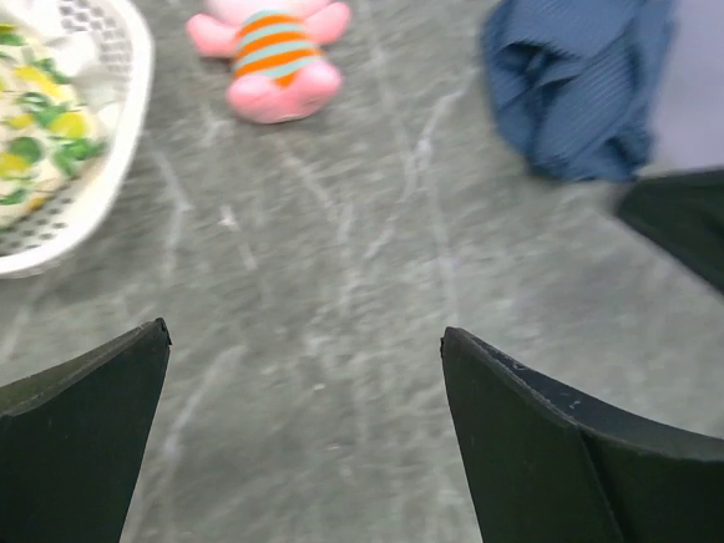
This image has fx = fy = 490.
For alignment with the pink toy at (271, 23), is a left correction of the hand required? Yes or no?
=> yes
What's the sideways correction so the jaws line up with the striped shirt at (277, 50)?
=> 1.5 inches left
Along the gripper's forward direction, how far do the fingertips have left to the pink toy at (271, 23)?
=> about 13.9 inches
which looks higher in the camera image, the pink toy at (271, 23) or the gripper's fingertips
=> the pink toy at (271, 23)
